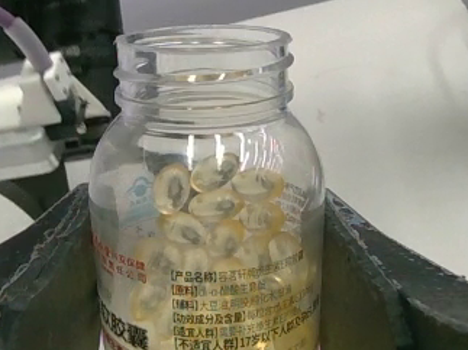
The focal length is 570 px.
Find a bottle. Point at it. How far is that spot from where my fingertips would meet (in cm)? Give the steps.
Where the fingertips would meet: pixel (212, 201), depth ≈ 14.9 cm
Bottle: pixel (206, 184), depth ≈ 10.3 cm
Forward = object depth − fingertip depth = 10.3 − 14.9 = -4.6 cm
Right of the fingertips ≈ -0.1 cm
Down from the fingertips ≈ -0.9 cm
Distance = √(forward² + right² + down²) = √((-4.6)² + (-0.1)² + (-0.9)²) = 4.7 cm
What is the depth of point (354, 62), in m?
0.566
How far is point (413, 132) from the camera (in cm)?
47.5
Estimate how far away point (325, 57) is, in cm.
58.7
